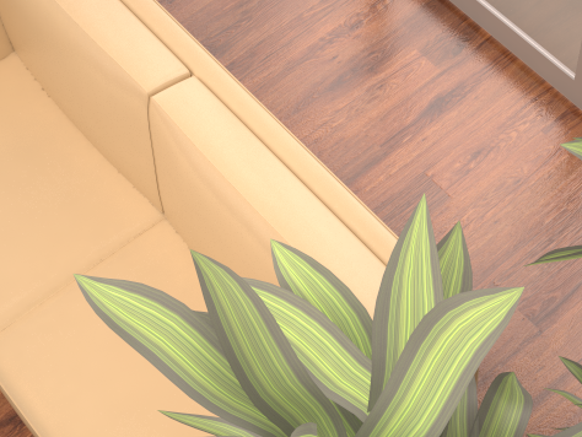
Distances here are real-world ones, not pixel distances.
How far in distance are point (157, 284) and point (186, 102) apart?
51 cm

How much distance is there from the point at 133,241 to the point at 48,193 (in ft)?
0.90

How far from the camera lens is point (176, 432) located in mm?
2524

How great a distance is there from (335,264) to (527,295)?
1.02 m

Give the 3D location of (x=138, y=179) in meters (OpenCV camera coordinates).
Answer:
(-0.39, -0.10, 2.85)

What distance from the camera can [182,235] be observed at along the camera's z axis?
278 cm

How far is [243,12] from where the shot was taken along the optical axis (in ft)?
12.2

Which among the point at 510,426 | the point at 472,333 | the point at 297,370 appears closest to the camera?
the point at 472,333

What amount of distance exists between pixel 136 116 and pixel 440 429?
6.11ft

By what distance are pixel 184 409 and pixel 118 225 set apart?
1.88ft

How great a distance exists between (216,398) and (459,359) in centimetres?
27

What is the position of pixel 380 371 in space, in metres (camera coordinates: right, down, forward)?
(0.09, 0.15, 1.03)

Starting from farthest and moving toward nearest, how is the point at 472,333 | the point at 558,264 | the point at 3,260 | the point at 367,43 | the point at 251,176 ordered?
the point at 367,43, the point at 558,264, the point at 3,260, the point at 251,176, the point at 472,333

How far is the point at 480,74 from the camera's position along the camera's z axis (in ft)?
11.5

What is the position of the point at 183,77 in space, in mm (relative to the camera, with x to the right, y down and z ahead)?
(-247, -323, 2572)

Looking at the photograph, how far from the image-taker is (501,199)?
3244mm

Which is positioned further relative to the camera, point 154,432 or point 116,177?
point 116,177

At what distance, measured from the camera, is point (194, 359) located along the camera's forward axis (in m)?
1.01

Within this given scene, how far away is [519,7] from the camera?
3.32 m

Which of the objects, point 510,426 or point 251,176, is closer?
point 510,426

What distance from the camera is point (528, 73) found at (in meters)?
3.47

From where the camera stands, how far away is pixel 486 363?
2975 millimetres

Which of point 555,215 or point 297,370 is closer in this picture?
point 297,370
